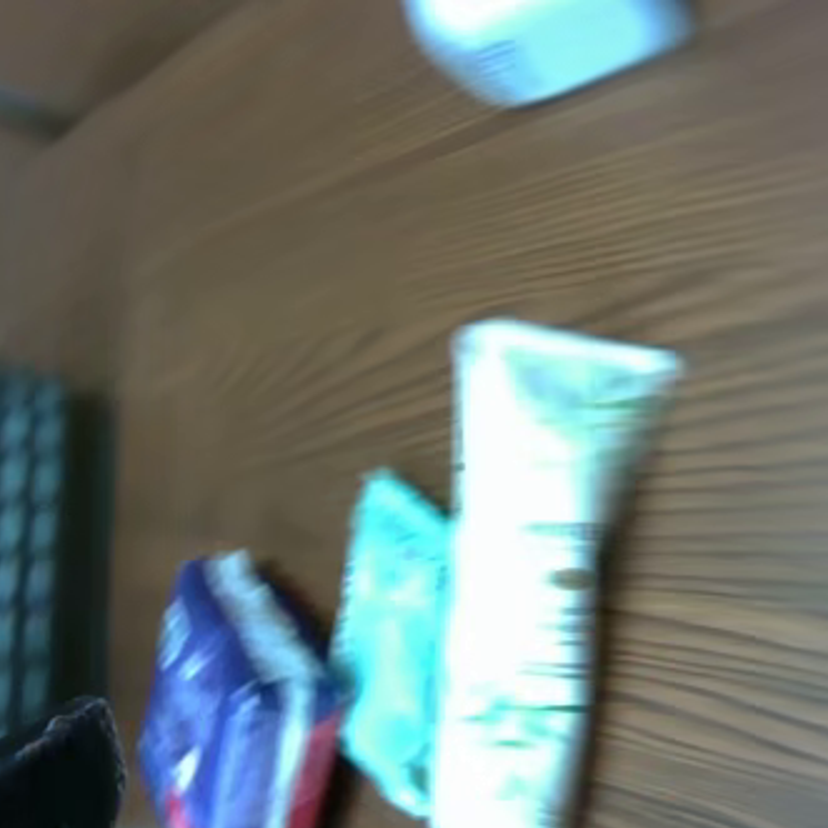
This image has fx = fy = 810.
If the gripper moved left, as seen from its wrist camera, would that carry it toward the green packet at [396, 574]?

Yes.

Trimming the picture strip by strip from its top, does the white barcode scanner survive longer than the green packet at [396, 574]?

No.

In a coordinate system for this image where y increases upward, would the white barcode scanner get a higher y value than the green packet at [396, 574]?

Yes.

